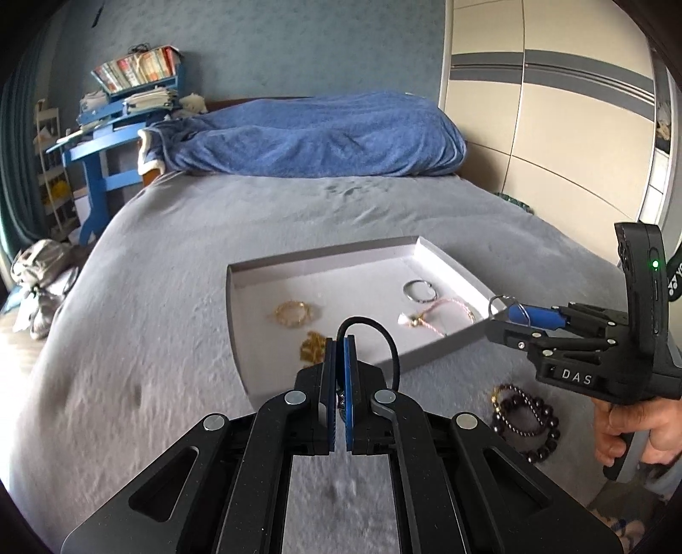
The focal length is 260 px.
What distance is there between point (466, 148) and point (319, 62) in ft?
3.755

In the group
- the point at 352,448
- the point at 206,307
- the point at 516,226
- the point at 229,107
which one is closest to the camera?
the point at 352,448

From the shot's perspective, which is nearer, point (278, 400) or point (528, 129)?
point (278, 400)

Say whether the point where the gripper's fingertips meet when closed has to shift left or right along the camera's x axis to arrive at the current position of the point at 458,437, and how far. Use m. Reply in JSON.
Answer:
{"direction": "right", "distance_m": 0.033}

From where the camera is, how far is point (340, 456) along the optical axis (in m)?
0.165

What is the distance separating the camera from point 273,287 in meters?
0.325

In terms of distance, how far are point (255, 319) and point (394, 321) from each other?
0.155 meters

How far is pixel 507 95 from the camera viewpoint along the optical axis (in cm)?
107.6

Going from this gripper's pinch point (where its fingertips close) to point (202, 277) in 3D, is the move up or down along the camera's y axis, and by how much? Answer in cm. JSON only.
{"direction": "up", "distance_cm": 4.1}

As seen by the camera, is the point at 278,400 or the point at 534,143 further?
the point at 534,143

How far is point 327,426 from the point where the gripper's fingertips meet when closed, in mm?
62

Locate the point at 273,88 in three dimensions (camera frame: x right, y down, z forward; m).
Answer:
(-0.436, -1.246, 1.313)

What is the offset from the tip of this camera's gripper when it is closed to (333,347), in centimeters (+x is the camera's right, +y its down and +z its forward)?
(-0.3, -0.7, -1.9)

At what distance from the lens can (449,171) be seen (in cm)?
102.8

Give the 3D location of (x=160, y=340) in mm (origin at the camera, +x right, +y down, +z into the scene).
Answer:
(-198, 65, 234)

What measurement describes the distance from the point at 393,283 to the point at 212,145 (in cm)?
88.0

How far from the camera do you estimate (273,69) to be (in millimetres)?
1233

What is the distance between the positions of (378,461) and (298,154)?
97.2cm

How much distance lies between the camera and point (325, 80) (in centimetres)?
137.4

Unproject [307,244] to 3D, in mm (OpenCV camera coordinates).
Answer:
(-55, -62, 437)

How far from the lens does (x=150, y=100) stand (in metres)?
0.725

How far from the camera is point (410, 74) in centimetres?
147.7

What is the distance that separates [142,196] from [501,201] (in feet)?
3.866

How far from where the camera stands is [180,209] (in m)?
0.547

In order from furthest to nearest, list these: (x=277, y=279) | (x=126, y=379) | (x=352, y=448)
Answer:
1. (x=277, y=279)
2. (x=126, y=379)
3. (x=352, y=448)

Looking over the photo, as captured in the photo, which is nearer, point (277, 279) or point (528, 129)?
point (277, 279)

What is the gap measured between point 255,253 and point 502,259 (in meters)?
0.455
